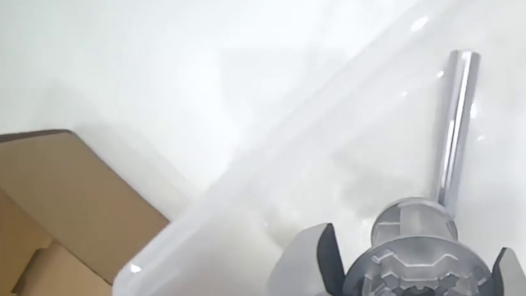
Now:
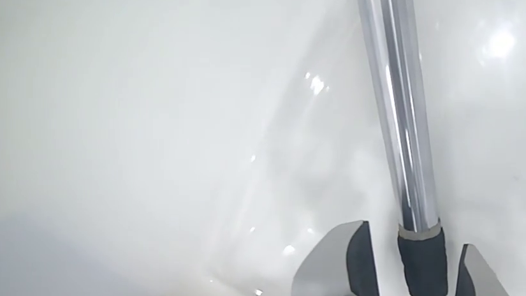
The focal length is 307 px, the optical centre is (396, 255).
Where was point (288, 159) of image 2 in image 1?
[361, 159]
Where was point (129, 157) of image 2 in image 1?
[242, 126]
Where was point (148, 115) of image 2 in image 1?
[274, 104]
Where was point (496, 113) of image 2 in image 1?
[494, 164]
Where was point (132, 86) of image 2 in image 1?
[272, 82]
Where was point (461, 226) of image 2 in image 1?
[457, 229]
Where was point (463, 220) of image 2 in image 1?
[459, 225]
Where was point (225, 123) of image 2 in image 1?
[329, 125]
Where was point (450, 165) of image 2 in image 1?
[461, 188]
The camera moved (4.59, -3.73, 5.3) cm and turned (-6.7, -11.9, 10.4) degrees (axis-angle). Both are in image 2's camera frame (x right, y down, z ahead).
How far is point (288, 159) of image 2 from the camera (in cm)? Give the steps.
In image 1: (361, 159)
Lens distortion: small
With the camera's turn undone = (361, 159) rotated by (6.7, 11.9, -10.4) degrees = (404, 121)
Shift in x = 404 − 288 = 116 px
Pixels from centre = 404 − 396 = 8 px
Depth = (focal length × move right − pixels from centre × move ahead) / shift = (307 × 4.59 − 8 × 5.3) / 116 = (1409.13 − 42.4) / 116 = 1366.73 / 116 = 11.8 cm
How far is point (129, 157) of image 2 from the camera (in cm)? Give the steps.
In image 1: (242, 126)
Lens distortion: too large to triangulate
Estimated depth ≈ 11.9 cm
